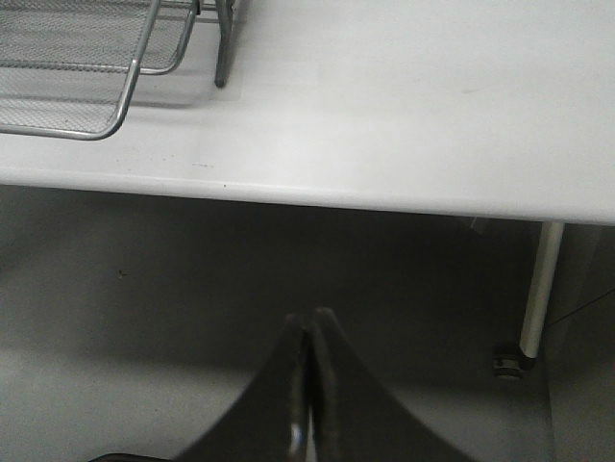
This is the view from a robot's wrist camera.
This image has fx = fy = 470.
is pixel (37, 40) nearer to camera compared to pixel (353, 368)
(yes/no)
no
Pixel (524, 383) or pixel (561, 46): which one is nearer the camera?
Should be pixel (561, 46).
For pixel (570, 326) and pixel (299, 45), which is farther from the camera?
Pixel (570, 326), I'd say.
